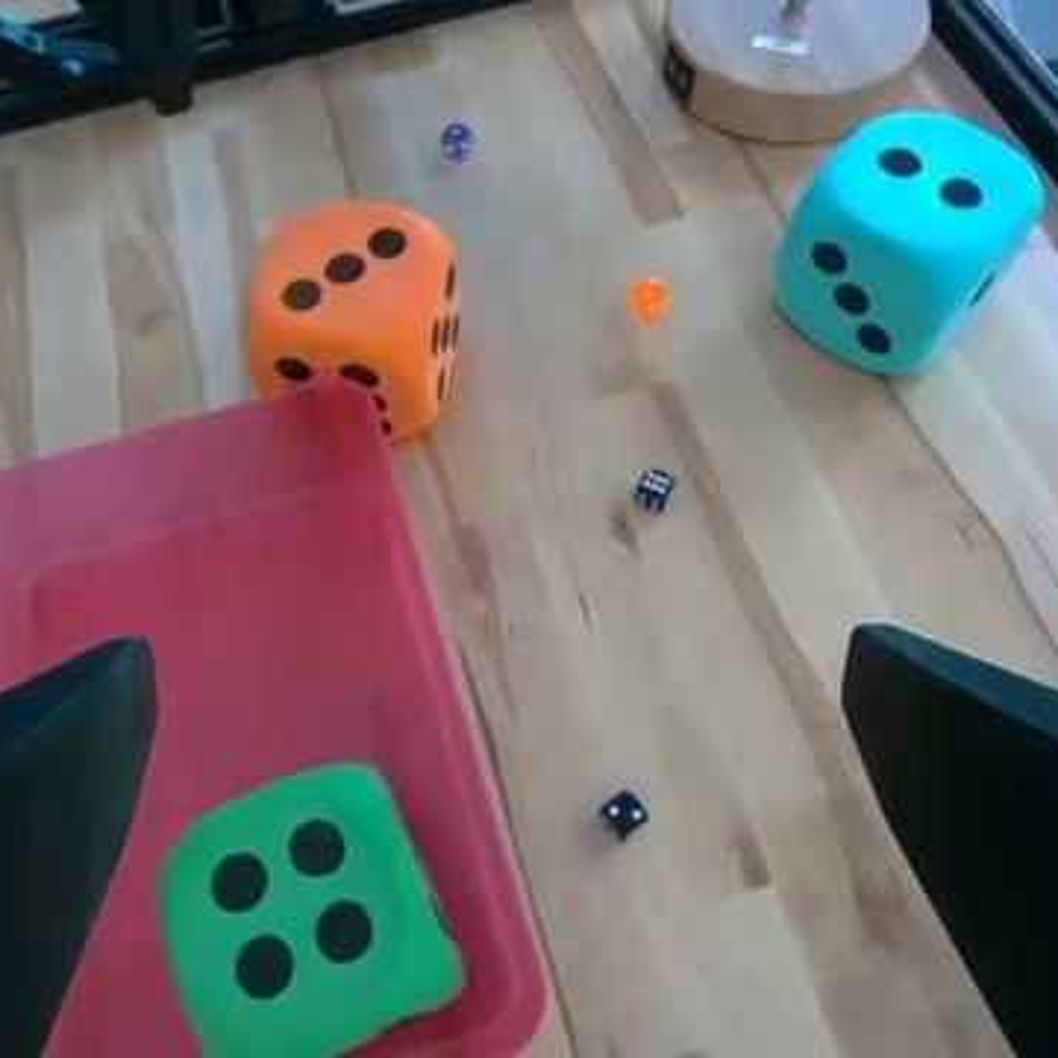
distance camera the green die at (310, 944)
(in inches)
Roughly 11.1 in.
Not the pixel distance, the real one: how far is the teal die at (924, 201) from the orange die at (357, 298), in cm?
approx 23.6 cm
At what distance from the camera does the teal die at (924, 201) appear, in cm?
It's 39.0 cm away.
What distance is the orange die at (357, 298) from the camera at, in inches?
Approximately 15.6 in.
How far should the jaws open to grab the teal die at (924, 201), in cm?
Roughly 8.2 cm.
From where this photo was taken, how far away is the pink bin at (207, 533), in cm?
The pink bin at (207, 533) sits about 44.1 cm away.
